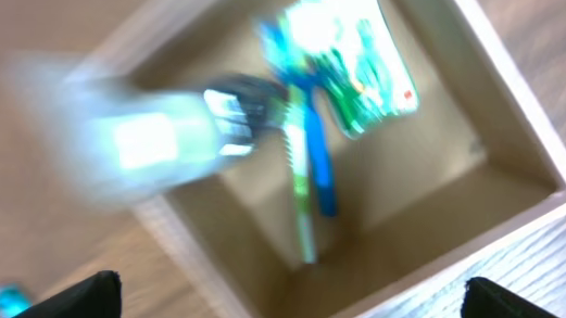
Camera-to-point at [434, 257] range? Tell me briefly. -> Maybe 19.1 cm.
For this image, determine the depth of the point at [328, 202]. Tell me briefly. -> About 28.1 cm.
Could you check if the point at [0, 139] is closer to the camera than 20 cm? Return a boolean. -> False
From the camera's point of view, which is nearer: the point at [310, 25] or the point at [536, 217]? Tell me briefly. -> The point at [536, 217], it seems.
